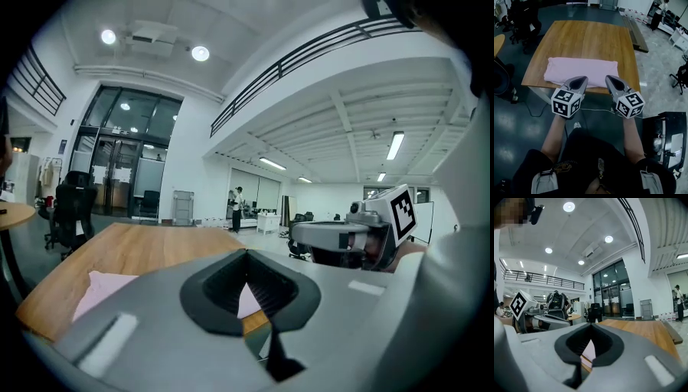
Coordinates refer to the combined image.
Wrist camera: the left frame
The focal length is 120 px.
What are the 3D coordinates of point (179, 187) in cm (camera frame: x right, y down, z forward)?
(-209.6, -22.1, 349.2)

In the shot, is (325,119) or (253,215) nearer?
(325,119)

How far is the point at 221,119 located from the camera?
10.867ft

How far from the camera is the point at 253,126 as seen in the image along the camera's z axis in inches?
75.99

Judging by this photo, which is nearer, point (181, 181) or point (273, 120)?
point (273, 120)

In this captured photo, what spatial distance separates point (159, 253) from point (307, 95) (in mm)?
2076

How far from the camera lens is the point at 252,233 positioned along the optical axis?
449.3cm

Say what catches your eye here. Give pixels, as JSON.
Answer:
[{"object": "pink cloth", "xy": [98, 291]}]

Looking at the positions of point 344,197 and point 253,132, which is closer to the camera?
point 253,132

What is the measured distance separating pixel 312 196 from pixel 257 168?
3.526 metres

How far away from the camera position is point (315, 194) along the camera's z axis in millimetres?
5744

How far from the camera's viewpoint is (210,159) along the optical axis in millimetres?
4053

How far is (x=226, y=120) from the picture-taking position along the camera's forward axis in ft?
9.781

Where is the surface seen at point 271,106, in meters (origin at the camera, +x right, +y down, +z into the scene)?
(0.393, -1.245, 1.398)

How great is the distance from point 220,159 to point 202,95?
273.1 centimetres

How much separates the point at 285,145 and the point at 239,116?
149.9cm

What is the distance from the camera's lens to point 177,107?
11.325 ft

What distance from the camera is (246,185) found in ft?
17.165
